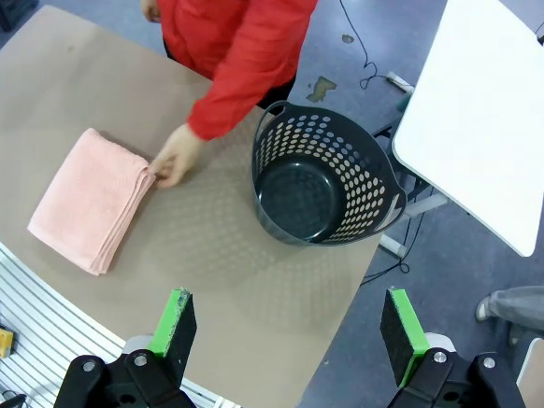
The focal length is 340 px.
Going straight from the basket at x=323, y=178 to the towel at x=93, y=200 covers 499mm.
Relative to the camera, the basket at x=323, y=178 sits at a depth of 759mm.
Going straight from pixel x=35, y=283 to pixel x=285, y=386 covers 682mm.
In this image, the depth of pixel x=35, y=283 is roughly 726mm.
